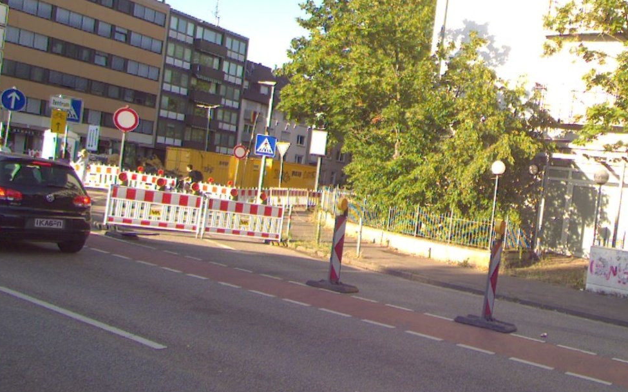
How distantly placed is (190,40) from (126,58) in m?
8.52

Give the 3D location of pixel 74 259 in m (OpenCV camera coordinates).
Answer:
(-3.73, 0.98, 11.08)

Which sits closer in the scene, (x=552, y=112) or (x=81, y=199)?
(x=81, y=199)

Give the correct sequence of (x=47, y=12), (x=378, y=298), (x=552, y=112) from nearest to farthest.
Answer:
(x=378, y=298) → (x=552, y=112) → (x=47, y=12)

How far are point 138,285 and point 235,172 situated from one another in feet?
132

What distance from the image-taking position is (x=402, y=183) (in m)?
18.5

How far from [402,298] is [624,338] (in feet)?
11.9

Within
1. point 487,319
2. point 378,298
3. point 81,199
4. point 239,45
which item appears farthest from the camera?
point 239,45

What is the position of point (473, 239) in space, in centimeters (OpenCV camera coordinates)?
(464, 123, 1796)

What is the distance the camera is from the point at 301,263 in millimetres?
14336

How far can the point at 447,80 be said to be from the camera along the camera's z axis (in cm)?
1955

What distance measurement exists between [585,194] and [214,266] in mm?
12437

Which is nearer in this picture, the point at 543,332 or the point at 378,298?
the point at 543,332

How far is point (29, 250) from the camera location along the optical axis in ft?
37.5

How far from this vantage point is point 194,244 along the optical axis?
51.0 feet

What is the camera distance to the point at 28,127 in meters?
63.4

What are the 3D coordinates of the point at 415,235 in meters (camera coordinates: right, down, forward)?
(2.97, 1.12, 18.29)

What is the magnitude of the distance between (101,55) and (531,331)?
65730mm

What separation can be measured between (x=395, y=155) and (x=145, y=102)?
2259 inches

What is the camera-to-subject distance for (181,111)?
76353 millimetres

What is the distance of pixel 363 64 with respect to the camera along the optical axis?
71.7 feet

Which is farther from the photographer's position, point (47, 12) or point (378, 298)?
point (47, 12)

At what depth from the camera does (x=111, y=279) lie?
931 cm
